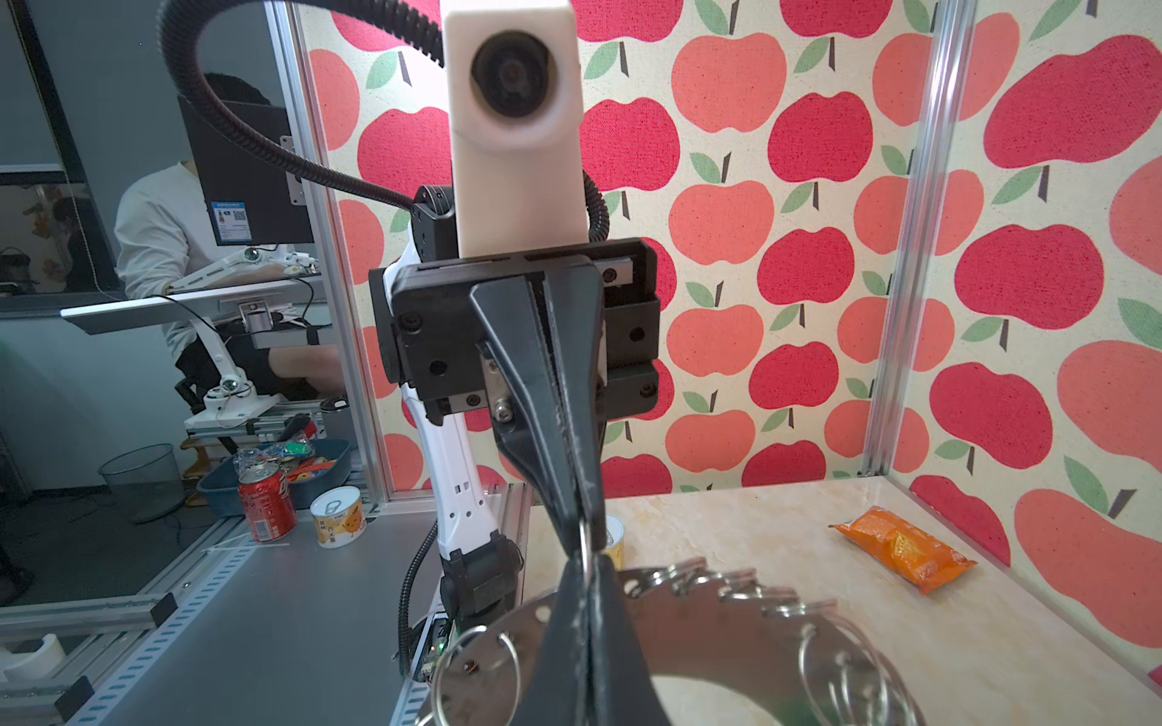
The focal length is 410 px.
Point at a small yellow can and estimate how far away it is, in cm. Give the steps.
Location: (336, 507)
Opposite edges: (332, 489), (346, 544)
Span in the image = sqrt((346 - 332)^2 + (544 - 489)^2) = 57 px
Physical span: about 9.3 cm
Depth = focal length * physical span / span in the image = 410 * 9.3 / 57 = 66.9 cm
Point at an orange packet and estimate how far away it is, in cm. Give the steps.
Location: (897, 542)
Opposite edges: (890, 568), (915, 526)
Span in the image = sqrt((915 - 890)^2 + (568 - 526)^2) = 49 px
Physical span: about 7.4 cm
Depth = focal length * physical span / span in the image = 410 * 7.4 / 49 = 61.9 cm
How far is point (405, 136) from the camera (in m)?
0.660
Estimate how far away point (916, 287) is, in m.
0.750
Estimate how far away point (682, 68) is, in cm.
64.9
